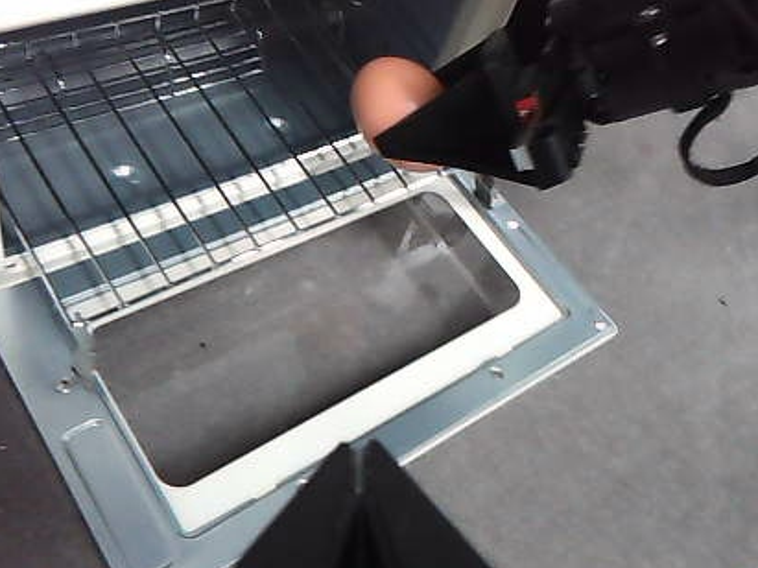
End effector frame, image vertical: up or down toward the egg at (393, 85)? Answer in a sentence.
To point straight at the egg at (393, 85), the robot's hand shifts in its camera picture up.
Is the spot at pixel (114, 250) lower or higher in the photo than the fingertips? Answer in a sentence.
In the photo, the spot at pixel (114, 250) appears higher than the fingertips.
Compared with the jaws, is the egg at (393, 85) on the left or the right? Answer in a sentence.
The egg at (393, 85) is positioned to the gripper's right.
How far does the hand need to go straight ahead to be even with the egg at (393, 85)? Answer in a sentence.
Projected onto the approach axis, the distance from the fingertips to the egg at (393, 85) comes to 27.9 cm.
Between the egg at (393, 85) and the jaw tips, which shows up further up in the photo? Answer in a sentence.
The egg at (393, 85) is further up in the photo.
